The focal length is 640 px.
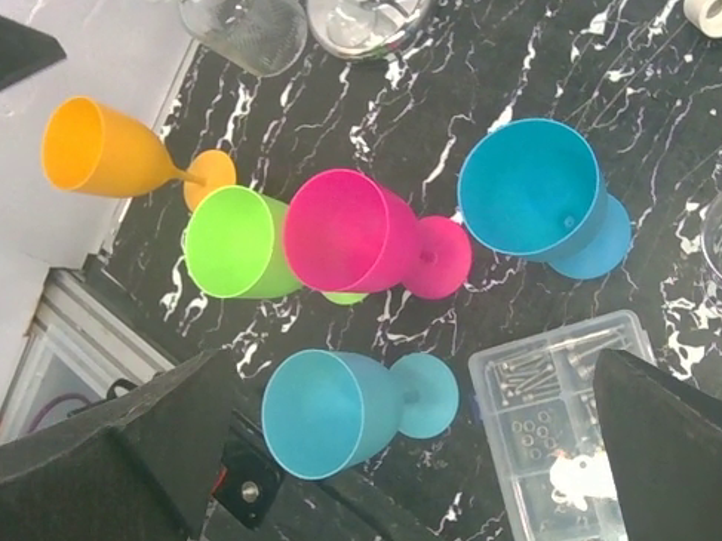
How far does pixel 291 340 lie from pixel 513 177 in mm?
309

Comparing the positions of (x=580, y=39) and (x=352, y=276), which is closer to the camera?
(x=352, y=276)

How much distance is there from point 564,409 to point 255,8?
1.204ft

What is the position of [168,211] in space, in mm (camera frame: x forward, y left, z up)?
(754, 216, 67)

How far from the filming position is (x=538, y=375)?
0.479 meters

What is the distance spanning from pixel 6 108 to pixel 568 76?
1.864 ft

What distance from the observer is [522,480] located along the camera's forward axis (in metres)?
0.477

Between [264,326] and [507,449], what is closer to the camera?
[507,449]

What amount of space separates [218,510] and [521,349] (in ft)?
1.238

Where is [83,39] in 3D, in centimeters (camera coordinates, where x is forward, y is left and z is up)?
(72.8, 29.8, 25.1)

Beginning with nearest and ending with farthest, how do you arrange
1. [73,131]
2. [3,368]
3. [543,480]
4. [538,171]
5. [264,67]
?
[538,171]
[543,480]
[264,67]
[73,131]
[3,368]

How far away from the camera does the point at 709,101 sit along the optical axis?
469 millimetres

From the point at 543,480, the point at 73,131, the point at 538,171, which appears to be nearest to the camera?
the point at 538,171

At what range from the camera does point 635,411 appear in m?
0.116

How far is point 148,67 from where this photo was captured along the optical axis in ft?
2.637

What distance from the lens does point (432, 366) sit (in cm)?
56.5

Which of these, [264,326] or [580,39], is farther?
[264,326]

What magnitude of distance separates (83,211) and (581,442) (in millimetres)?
659

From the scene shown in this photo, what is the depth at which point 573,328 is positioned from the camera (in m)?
0.470

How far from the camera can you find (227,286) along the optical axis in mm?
491

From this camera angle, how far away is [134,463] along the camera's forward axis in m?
0.101

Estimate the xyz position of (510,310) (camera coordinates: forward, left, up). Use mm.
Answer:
(535, -128, -34)

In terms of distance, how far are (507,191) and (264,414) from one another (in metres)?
0.225
